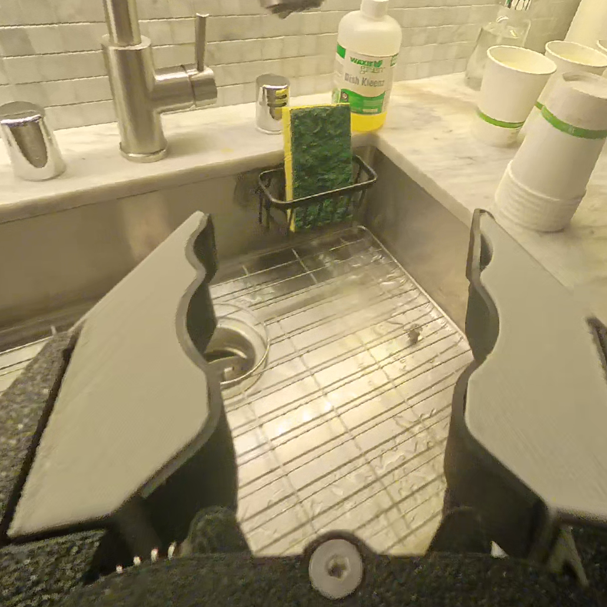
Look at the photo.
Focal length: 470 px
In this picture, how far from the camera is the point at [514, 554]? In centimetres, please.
approx. 7.1 cm
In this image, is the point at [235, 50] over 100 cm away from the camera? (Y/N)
N
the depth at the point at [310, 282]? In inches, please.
approx. 26.2 in
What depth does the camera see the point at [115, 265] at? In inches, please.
approx. 22.9 in
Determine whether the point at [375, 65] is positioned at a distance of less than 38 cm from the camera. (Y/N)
N
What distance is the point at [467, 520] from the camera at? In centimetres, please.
approx. 6.1 cm
